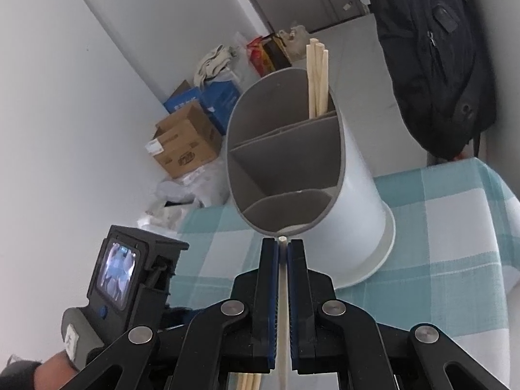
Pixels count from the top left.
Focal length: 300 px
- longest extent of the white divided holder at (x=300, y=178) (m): 0.198
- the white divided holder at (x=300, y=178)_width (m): 0.105
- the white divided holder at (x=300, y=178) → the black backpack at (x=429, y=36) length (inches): 10.0
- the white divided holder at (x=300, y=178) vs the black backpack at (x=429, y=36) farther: black backpack
